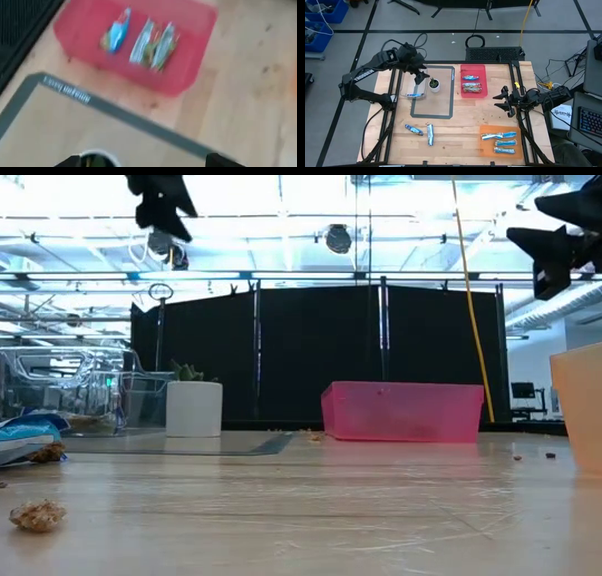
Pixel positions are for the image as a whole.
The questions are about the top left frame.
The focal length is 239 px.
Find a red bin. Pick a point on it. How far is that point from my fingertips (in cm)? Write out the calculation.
Where the fingertips would meet: at (141, 161), depth ~ 11.0 cm
Red bin: at (135, 34), depth ~ 47.7 cm
Forward = object depth - fingertip depth = 47.7 - 11.0 = 36.7 cm
Right of the fingertips ~ 2.2 cm
Down from the fingertips ~ -19.0 cm
Distance = sqrt(forward**2 + right**2 + down**2) = sqrt(36.7**2 + 2.2**2 + (-19.0)**2) = 41.4 cm
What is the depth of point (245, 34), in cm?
51.6
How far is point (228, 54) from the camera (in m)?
0.492
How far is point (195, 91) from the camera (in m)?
0.453
